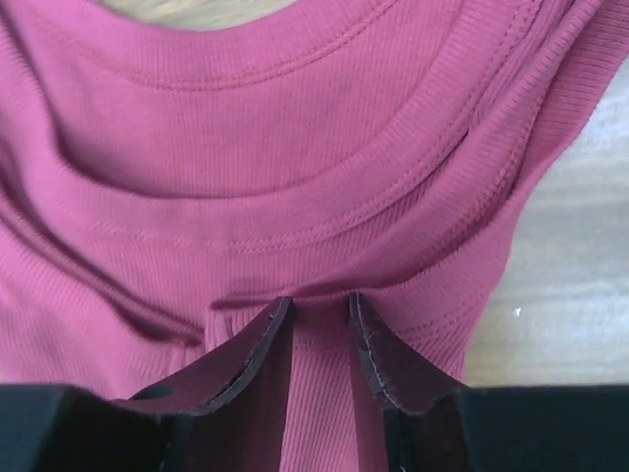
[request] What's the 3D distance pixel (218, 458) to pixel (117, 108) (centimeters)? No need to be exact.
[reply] 13
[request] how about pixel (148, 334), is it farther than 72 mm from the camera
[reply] Yes.
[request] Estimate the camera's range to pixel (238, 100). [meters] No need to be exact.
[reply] 0.15
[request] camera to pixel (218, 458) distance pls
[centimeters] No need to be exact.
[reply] 6
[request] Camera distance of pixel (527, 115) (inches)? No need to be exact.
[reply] 5
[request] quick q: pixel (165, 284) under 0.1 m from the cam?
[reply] No.
